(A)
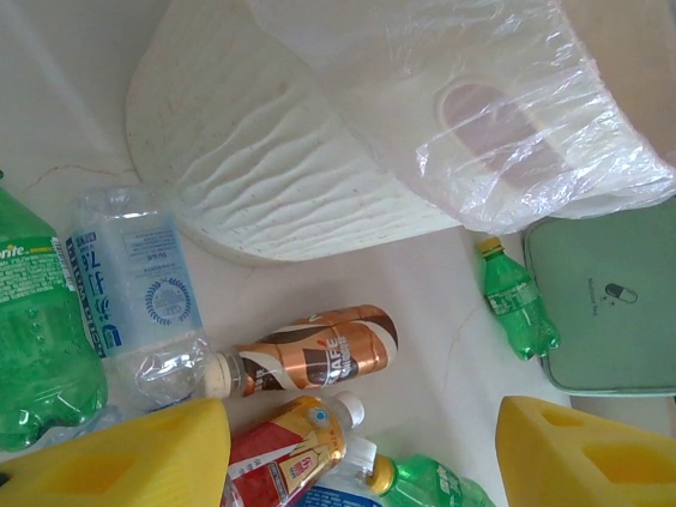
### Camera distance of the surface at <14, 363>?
23 cm

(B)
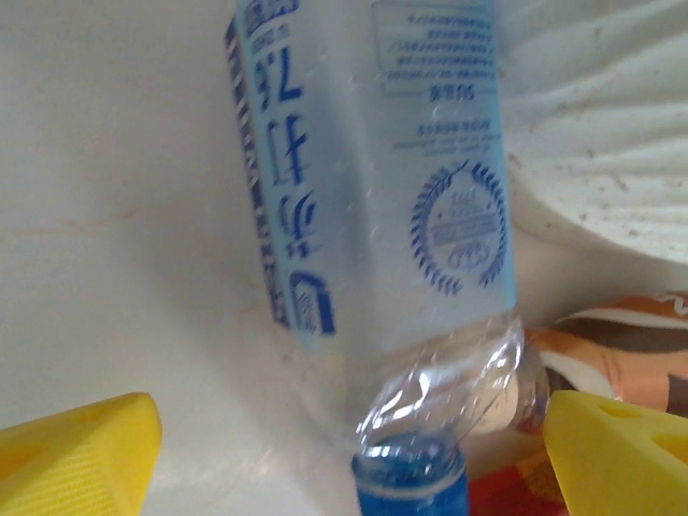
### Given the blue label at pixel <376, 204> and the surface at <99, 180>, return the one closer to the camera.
The blue label at pixel <376, 204>

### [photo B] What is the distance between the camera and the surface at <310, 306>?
9 cm

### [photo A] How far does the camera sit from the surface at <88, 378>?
25 cm

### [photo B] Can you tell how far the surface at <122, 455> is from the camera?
8 cm

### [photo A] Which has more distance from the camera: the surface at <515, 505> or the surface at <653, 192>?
The surface at <653, 192>

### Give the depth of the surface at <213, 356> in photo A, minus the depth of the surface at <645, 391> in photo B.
19 cm

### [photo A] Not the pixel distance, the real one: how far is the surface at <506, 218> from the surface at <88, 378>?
23 cm

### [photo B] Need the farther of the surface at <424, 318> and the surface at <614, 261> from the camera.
The surface at <614, 261>

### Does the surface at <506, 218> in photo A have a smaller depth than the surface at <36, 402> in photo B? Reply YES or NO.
NO

